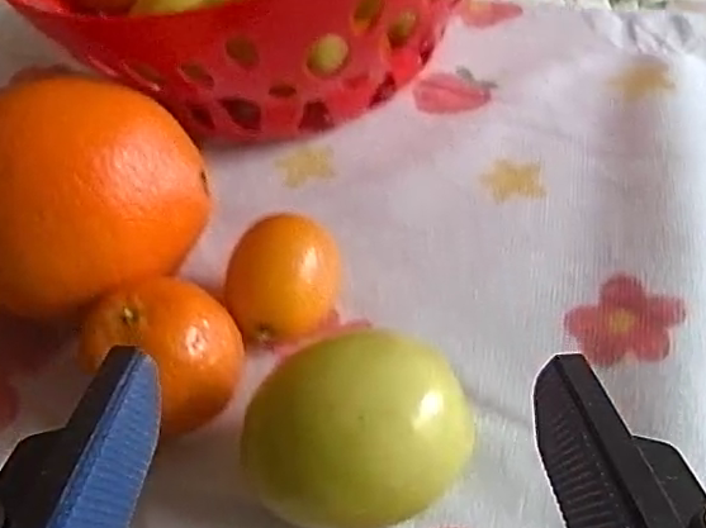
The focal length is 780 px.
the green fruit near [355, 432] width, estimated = 5.2 centimetres
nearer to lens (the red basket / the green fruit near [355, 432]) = the green fruit
